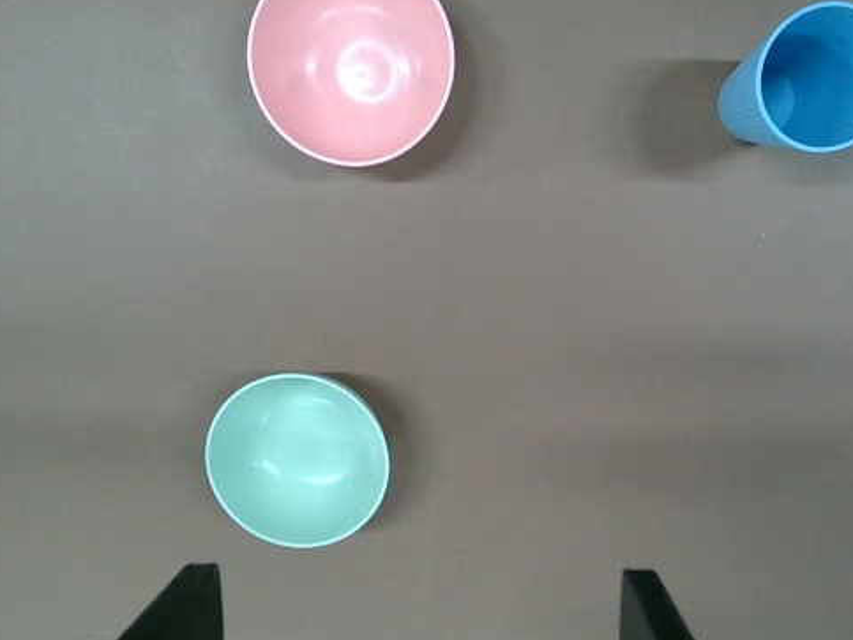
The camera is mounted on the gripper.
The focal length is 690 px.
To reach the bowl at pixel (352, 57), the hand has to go left.
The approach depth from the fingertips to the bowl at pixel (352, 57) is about 35 centimeters.
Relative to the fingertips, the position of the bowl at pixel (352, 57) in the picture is higher.
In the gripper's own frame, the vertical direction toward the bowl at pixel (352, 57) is up.
